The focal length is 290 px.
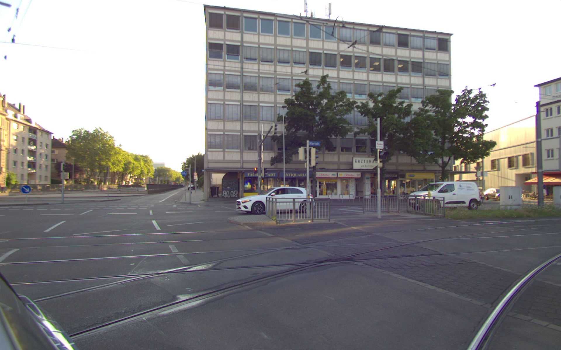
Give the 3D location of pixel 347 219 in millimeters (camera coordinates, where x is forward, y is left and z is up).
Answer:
(13065, -3197, -1984)

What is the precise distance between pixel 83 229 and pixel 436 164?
95.5 feet

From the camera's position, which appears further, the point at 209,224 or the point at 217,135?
the point at 217,135

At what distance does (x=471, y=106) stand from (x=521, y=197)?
15814mm

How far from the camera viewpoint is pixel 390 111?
86.5 feet

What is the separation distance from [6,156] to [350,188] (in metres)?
73.2

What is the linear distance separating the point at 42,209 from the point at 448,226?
21.5 m

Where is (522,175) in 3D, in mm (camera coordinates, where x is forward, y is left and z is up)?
(47021, -39806, -253)

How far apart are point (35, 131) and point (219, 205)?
77.5 m

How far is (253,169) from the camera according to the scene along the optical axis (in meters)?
30.5

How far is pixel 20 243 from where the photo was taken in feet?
24.4

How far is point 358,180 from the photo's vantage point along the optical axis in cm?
3511

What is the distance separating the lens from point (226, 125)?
30098 mm

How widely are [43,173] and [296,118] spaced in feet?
270

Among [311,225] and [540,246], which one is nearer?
[540,246]

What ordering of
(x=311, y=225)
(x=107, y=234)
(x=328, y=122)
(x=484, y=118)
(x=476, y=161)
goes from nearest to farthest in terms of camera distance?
(x=107, y=234)
(x=311, y=225)
(x=328, y=122)
(x=484, y=118)
(x=476, y=161)

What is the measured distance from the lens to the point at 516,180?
46693 mm

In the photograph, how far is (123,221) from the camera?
480 inches

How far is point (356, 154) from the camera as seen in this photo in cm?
3268

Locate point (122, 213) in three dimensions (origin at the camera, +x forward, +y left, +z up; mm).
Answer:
(16305, 8576, -2136)

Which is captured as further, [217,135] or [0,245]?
[217,135]

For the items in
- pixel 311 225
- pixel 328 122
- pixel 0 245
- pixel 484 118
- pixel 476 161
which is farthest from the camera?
pixel 476 161

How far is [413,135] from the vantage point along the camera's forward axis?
29.3 metres
